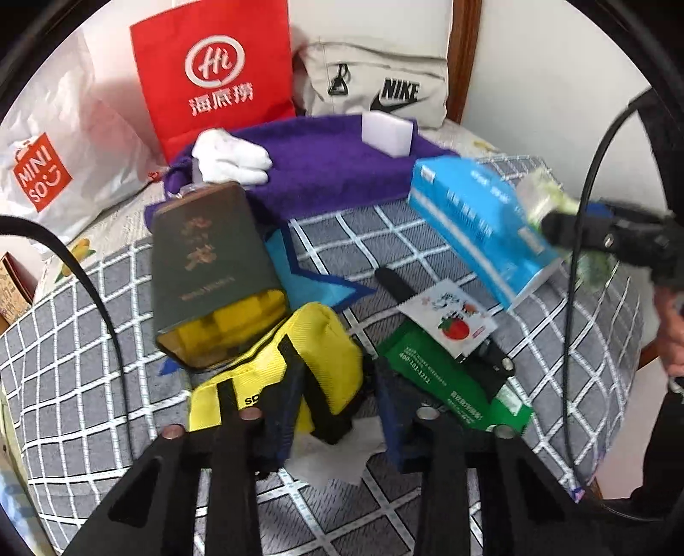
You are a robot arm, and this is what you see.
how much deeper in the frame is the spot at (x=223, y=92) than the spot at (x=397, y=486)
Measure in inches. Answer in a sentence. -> The depth gap between the spot at (x=397, y=486) and the farther spot at (x=223, y=92) is 5.6 inches.
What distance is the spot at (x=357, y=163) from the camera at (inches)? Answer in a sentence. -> In camera coordinates, the spot at (x=357, y=163) has a depth of 12.1 inches.
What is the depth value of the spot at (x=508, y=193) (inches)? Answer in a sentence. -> The depth of the spot at (x=508, y=193) is 7.8 inches.
